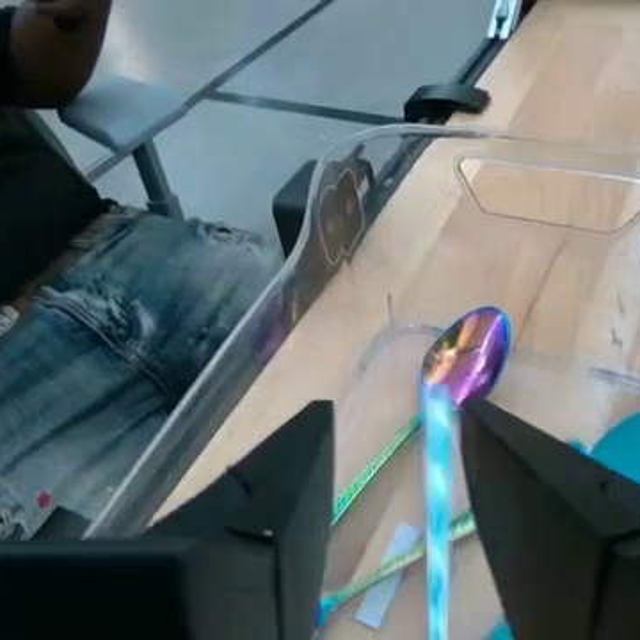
Q1. Sideways move to line up with the iridescent spoon at (468,356), please. Use mm. Format: JSON Count left as positive.
A1. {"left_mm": -45}

Q2. Robot self-check: advance 70 mm in gripper direction; still short of the iridescent spoon at (468,356)? Format: JSON
A2. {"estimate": true}

